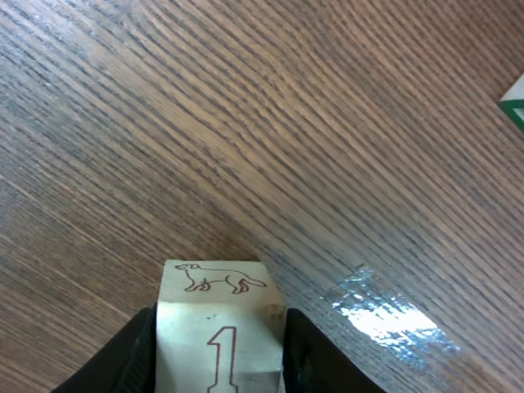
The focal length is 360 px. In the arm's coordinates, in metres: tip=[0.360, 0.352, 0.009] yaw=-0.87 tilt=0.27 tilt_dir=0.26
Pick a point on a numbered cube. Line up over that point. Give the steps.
Numbered cube: pixel (221, 306)
Spot straight below the gripper: (220, 325)
Gap right in the image ≈ -0.002 m
Gap up in the image ≈ 0.012 m
Image right, in the arm's axes = (cos(yaw), sin(yaw)) = (cos(-0.87), sin(-0.87)) = (0.645, -0.764)
Image up, in the arm's axes = (-sin(yaw), cos(yaw)) = (0.764, 0.645)
Move = gap right × image right + gap up × image up = -0.002 × (0.645, -0.764) + 0.012 × (0.764, 0.645) = (0.008, 0.009) m
New position = tip + move = (0.360, 0.352) + (0.008, 0.009) = (0.368, 0.361) m
Distance to move = √(0.008² + 0.009²) = 0.012 m
Lined up before the move (within 0.02 m)? 0.012 < 0.02, so yes
